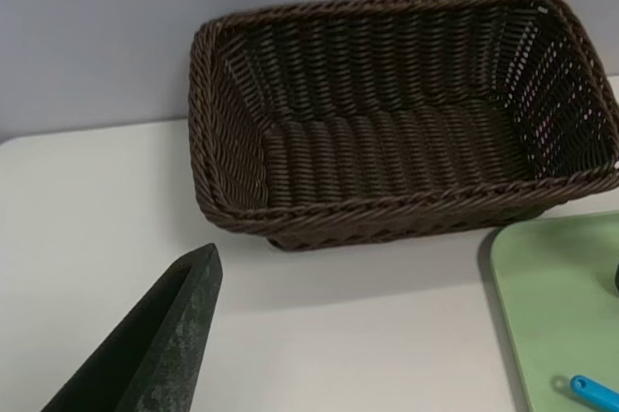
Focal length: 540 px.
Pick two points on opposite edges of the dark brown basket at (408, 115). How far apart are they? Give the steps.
True size ~ 30.0 cm
Edges: (189, 138), (611, 94)
Apparent size = sqrt((611 - 189)**2 + (138 - 94)**2) = 424 px
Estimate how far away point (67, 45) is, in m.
0.426
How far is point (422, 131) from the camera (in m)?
0.488
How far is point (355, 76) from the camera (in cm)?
46.4
